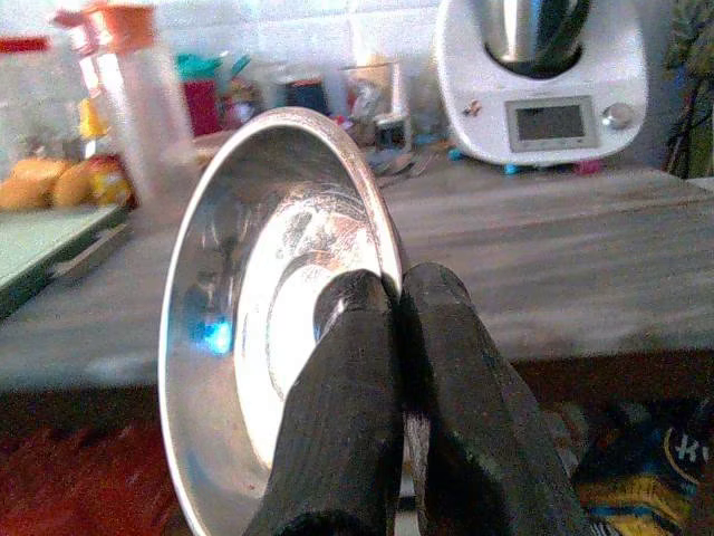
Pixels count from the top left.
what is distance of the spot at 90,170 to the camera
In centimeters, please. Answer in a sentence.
The spot at 90,170 is at a depth of 63.2cm.
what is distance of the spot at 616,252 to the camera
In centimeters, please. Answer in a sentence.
The spot at 616,252 is at a depth of 40.1cm.
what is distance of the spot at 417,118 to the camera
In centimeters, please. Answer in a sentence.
The spot at 417,118 is at a depth of 84.2cm.
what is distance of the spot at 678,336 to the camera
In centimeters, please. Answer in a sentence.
The spot at 678,336 is at a depth of 29.7cm.
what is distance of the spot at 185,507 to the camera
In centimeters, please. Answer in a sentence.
The spot at 185,507 is at a depth of 15.7cm.
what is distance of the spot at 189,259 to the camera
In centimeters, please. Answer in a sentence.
The spot at 189,259 is at a depth of 18.7cm.
